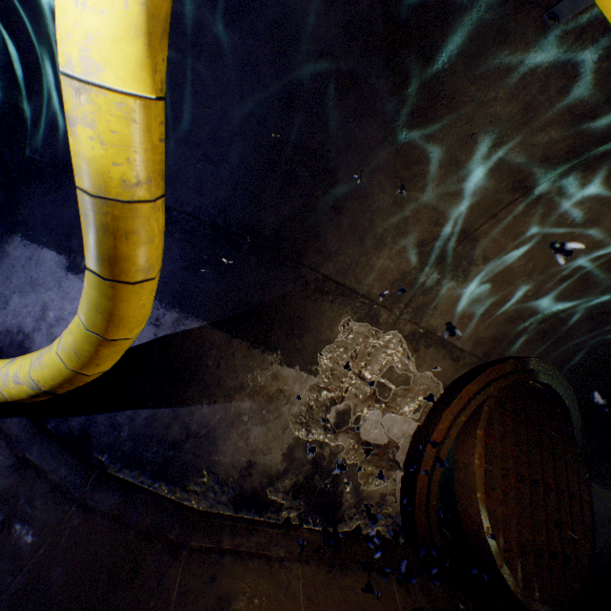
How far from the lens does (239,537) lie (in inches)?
116

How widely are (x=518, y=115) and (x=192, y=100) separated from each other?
2.56 metres

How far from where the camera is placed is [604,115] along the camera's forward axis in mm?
2018

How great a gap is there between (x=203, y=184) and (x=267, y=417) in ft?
7.64

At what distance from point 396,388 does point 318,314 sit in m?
1.36

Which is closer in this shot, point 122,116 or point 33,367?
point 122,116

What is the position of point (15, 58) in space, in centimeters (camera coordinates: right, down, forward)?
(-333, -283, 351)

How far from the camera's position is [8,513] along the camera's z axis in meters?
2.48

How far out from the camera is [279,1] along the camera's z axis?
199 cm

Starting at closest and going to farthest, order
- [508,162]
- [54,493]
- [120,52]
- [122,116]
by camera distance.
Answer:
[120,52] → [122,116] → [508,162] → [54,493]

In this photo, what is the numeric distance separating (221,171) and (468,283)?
2.75 metres

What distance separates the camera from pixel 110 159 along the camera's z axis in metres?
1.48

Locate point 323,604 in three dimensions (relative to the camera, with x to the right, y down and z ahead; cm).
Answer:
(17, 288, 294)

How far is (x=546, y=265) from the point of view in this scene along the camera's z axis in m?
3.17

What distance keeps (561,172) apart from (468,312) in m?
1.59

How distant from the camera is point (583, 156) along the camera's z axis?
2.28 m

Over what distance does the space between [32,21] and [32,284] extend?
273cm

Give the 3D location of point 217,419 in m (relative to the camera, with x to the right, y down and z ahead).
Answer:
(-0.84, 1.09, 2.92)

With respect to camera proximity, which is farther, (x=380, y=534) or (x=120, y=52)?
(x=380, y=534)

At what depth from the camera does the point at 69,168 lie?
365 cm

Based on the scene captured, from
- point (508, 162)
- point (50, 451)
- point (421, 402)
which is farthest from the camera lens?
point (421, 402)

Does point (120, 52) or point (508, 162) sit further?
point (508, 162)

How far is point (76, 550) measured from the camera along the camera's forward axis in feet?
7.91
